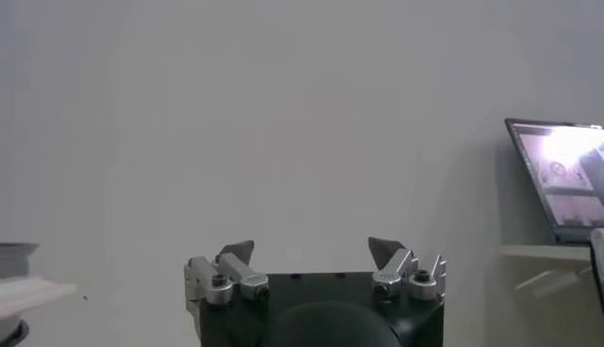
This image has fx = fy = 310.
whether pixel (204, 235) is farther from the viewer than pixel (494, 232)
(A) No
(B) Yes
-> A
